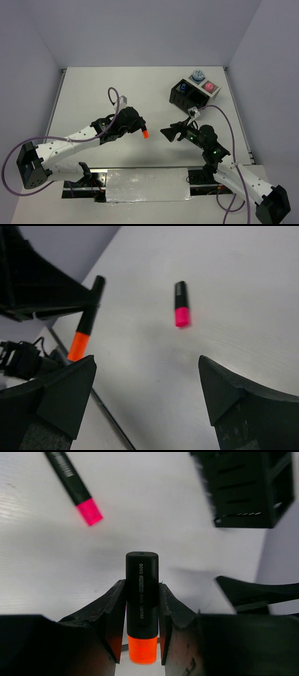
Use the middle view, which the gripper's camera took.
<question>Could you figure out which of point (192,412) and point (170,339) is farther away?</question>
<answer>Point (170,339) is further.</answer>
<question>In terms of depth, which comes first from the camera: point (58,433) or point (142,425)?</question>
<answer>The nearer one is point (58,433).</answer>
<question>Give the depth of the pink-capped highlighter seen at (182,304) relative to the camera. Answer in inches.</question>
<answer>About 13.7 inches from the camera.</answer>
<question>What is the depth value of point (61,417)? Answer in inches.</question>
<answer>Approximately 3.7 inches.</answer>
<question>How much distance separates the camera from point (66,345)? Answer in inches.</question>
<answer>That's 23.0 inches.</answer>
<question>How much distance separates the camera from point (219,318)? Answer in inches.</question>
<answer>Roughly 12.0 inches from the viewpoint.</answer>
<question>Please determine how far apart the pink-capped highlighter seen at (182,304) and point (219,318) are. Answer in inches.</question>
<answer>Just about 3.1 inches.</answer>
